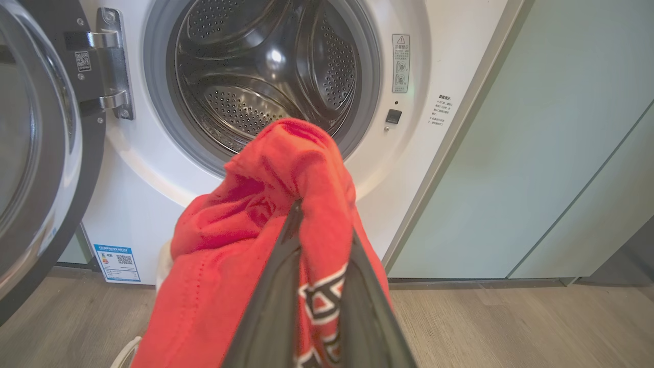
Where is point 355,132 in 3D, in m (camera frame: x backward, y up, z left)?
(-0.421, 0.074, -0.049)

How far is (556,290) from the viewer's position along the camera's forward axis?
86.9 centimetres

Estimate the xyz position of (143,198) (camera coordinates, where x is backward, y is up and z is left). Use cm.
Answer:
(-42.2, -3.6, 31.1)

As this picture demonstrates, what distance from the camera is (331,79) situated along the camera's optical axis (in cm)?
36.5

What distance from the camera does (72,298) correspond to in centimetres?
50.6

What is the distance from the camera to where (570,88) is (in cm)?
42.0

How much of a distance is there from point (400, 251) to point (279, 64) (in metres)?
0.475

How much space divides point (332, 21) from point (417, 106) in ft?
0.596

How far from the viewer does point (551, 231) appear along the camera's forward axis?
2.130 feet

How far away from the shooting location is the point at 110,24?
299 mm

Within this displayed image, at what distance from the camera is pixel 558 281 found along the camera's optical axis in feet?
2.907

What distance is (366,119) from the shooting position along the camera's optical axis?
0.410 metres

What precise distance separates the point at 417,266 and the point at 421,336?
0.171 meters

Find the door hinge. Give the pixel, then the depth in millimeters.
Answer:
(115, 61), 319 millimeters

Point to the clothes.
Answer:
[265, 205]

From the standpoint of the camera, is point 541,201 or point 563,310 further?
point 563,310

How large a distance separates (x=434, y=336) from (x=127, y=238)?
0.723 m

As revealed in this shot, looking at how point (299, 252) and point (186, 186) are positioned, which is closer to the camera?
point (299, 252)
